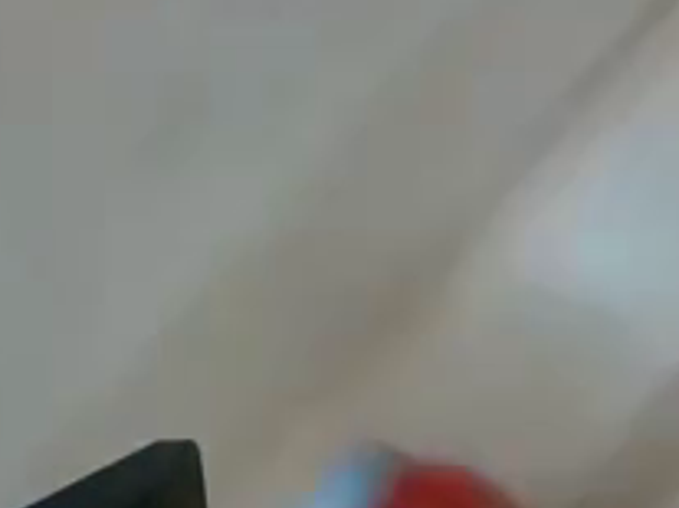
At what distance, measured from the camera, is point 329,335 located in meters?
0.22

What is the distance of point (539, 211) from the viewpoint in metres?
0.22

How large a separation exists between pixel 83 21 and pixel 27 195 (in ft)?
0.12

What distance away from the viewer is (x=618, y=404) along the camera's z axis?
0.22 meters

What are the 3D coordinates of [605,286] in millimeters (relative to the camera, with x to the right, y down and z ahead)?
(56, 7, 217)

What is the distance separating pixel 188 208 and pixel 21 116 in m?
0.04

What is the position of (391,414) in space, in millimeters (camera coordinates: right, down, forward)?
(11, 33, 219)

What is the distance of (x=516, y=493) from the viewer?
8.60 inches

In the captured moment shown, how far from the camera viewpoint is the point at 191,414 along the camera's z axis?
8.65 inches

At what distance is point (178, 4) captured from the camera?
218mm

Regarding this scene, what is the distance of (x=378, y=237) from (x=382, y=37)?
40 millimetres

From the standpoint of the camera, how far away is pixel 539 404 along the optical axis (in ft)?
0.71

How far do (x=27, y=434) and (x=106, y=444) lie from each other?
0.051ft

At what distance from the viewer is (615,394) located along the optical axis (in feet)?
0.71

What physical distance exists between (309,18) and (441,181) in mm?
42

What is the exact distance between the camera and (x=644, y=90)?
0.22m

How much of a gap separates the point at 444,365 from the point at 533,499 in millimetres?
34

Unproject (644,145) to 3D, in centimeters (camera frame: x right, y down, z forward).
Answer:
(6.4, -2.3, 21.6)
